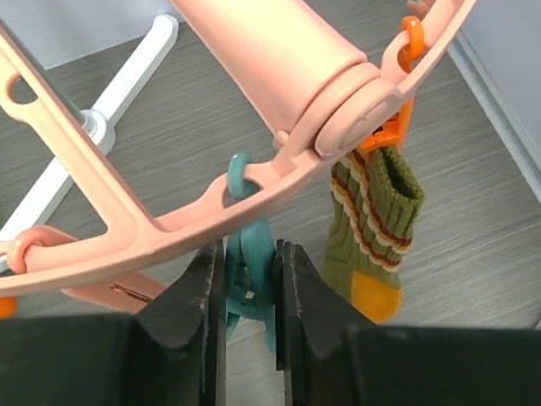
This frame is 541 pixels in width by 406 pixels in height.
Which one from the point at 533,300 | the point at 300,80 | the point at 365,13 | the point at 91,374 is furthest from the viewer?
the point at 365,13

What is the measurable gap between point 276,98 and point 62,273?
66 mm

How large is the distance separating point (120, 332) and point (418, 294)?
1.508ft

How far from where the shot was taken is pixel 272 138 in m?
0.537

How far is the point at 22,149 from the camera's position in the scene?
566 mm

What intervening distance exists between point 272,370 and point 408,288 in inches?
6.23

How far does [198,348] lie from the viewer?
65mm

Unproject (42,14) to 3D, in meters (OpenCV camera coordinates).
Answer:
(-0.268, -0.222, 0.532)

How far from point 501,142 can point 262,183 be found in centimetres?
47.6

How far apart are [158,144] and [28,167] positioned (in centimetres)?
16.4

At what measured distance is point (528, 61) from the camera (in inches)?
19.86

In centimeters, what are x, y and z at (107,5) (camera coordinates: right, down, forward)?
(-19.9, -24.0, 55.1)

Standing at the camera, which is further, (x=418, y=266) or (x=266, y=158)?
(x=266, y=158)

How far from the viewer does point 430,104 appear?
0.533 metres

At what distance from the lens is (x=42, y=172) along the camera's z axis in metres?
0.551

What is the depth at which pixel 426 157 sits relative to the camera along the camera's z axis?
51.0cm

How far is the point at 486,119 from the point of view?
520mm

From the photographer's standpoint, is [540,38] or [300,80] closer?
[300,80]

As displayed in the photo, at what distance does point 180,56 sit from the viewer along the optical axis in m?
0.592

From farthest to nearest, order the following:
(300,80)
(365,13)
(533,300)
(365,13)
(533,300)
(300,80)

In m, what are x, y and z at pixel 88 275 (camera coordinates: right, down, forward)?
(-0.044, 0.017, 0.110)

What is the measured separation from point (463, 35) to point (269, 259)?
0.560 m

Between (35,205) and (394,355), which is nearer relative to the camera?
(394,355)
